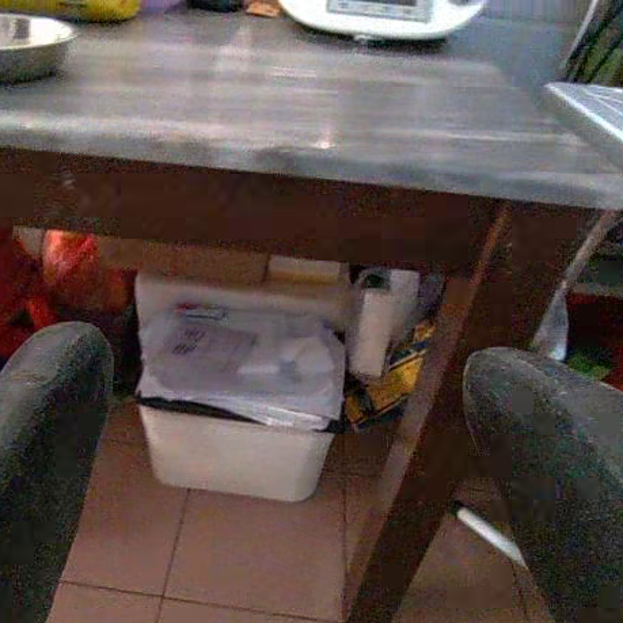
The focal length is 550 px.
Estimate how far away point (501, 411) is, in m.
0.090
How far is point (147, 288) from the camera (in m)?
1.014
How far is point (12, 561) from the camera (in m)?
0.064
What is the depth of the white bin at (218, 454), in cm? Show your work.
Real size ≈ 29.8 cm
Opposite edges: (148, 444), (320, 469)
Size in the image = √((320 - 148)² + (469 - 444)²) = 174 px
Depth = focal length · real size / size in the image = 550 · 29.8 / 174 = 94.2 cm
